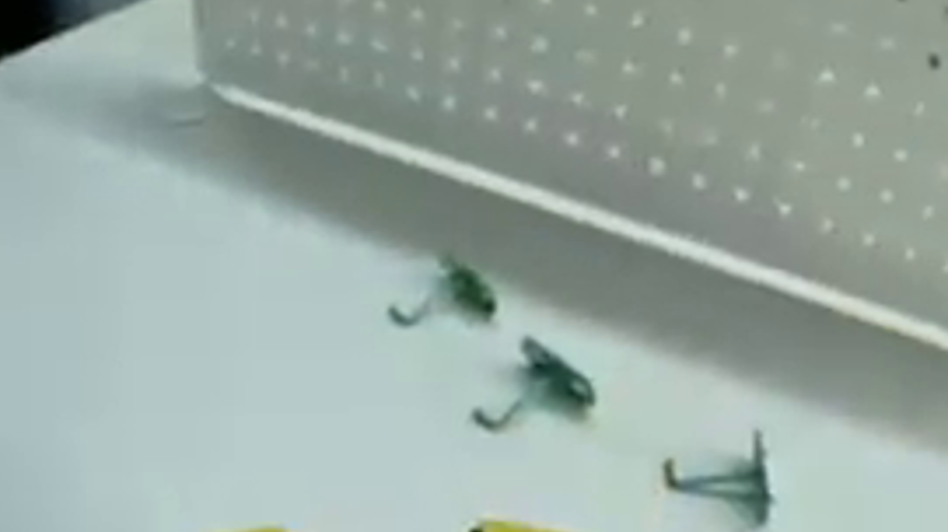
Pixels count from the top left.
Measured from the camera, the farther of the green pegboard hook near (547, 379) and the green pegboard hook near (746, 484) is the green pegboard hook near (547, 379).
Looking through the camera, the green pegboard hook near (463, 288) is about 37.4 cm away.
